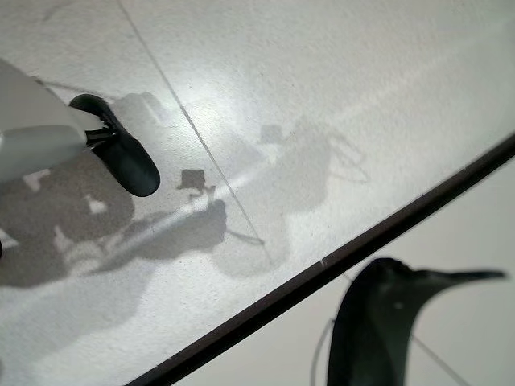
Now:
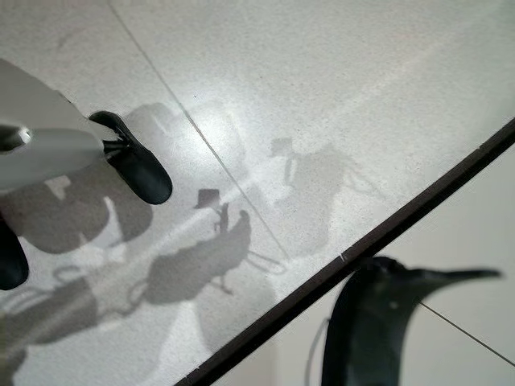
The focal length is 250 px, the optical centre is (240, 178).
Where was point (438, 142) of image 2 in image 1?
[428, 158]
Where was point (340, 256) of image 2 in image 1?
[321, 261]
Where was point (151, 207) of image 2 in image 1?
[135, 198]
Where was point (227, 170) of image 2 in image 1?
[218, 168]
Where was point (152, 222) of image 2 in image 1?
[135, 213]
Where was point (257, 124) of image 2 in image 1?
[252, 122]
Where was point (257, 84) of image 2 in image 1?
[257, 81]
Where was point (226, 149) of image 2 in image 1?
[219, 145]
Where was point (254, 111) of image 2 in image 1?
[251, 109]
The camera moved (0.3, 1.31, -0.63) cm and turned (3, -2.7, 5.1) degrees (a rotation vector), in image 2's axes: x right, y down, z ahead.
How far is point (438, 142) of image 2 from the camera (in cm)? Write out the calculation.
Same point in image 1: (428, 158)
Lens distortion: too large to triangulate
Depth by eye: about 30.7 cm
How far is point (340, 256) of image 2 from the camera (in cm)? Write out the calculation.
Same point in image 1: (321, 261)
Lens distortion: small
With the camera's turn undone = (321, 261) rotated by (-3, 2.7, -5.1) degrees = (344, 269)
Shift in y = 269 - 256 = 13 px
Pixels from centre = 269 - 178 = 91 px
Depth = (focal length * move down - pixels from centre * move ahead) / shift = (250 * 1.31 - 91 * (-0.63)) / 13 = (327.5 - (-57.33)) / 13 = 384.83 / 13 = 29.6 cm
